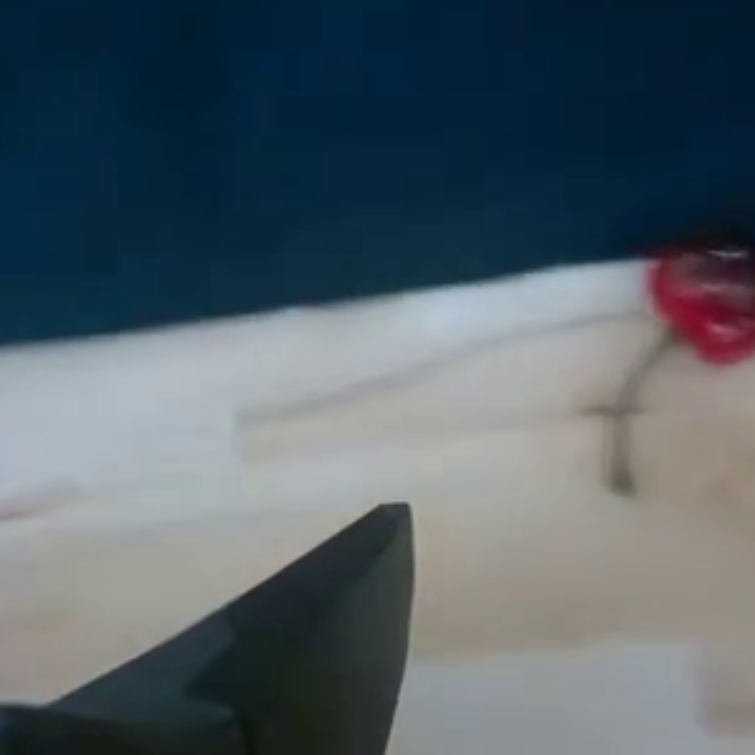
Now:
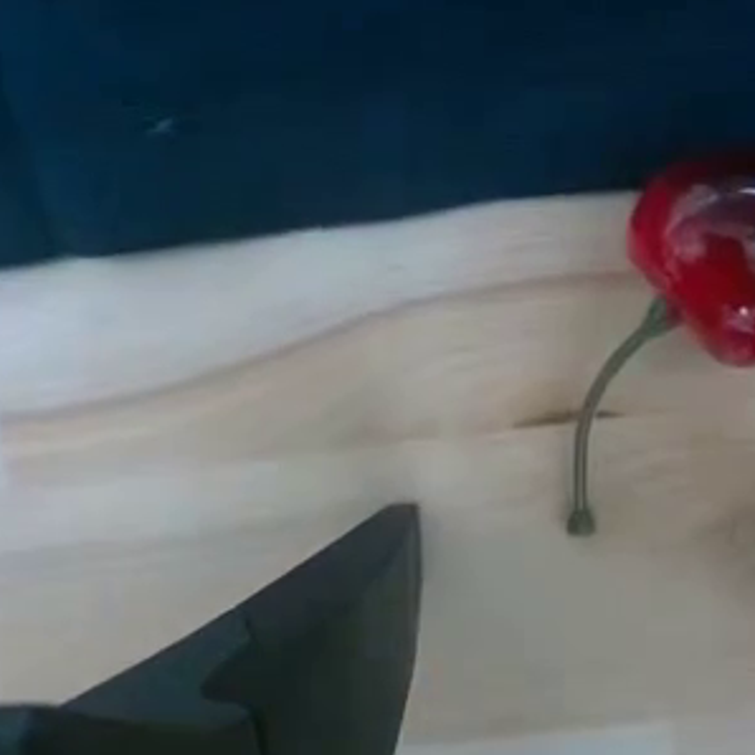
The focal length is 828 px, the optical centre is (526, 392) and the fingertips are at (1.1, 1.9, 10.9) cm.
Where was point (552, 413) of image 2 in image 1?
[598, 404]
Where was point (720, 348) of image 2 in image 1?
[706, 356]
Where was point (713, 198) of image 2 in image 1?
[698, 261]
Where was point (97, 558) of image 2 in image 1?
[297, 512]
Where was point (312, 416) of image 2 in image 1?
[439, 410]
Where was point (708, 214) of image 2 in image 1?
[695, 271]
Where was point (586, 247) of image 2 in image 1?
[613, 295]
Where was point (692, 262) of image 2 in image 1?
[687, 302]
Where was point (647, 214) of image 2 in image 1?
[655, 272]
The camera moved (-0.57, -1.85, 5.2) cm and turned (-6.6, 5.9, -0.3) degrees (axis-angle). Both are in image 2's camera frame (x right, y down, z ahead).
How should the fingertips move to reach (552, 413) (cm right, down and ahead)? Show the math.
Match in image 1: (598, 404)
Lens distortion: small
Without the rotation = (598, 404) rotated by (6.6, -5.9, 0.3) degrees = (513, 309)
Shift in y = 309 - 413 = -104 px
Pixels from centre = 309 - 392 = -83 px
Depth = (focal length × move down - pixels from centre × move ahead) / shift = (828 × (-1.85) - (-83) × 5.2) / (-104) = (-1531.8 - (-431.6)) / (-104) = -1100.2 / (-104) = 10.6 cm
Right of the camera = (x - centre x) × depth / focal length = (552 - 526) × 10.6 / 828 = 0.3 cm
Down from the camera = (y - centre y) × depth / focal length = (413 - 392) × 10.6 / 828 = 0.3 cm
From the fingertips = (right, down, depth) - fingertips = (0.3, 0.3, 10.6) - (1.1, 1.9, 10.9) = (-0.8, -1.6, -0.3) cm
Between the fingers? maybe
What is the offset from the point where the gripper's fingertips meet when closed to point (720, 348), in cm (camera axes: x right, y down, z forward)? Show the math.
Match in image 1: (706, 356)
Lens distortion: small
Without the rotation = (706, 356) rotated by (6.6, -5.9, 0.3) degrees = (620, 262)
Shift in x = 620 - 720 = -100 px
Pixels from centre = 620 - 526 = 94 px
Depth = (focal length × move right - pixels from centre × move ahead) / shift = (828 × (-0.57) - 94 × 5.2) / (-100) = (-471.96 - 488.8) / (-100) = -960.76 / (-100) = 9.6 cm
Right of the camera = (x - centre x) × depth / focal length = (720 - 526) × 9.6 / 828 = 2.2 cm
Down from the camera = (y - centre y) × depth / focal length = (348 - 392) × 9.6 / 828 = -0.5 cm
From the fingertips = (right, down, depth) - fingertips = (2.2, -0.5, 9.6) - (1.1, 1.9, 10.9) = (1.1, -2.4, -1.3) cm
Between the fingers? no
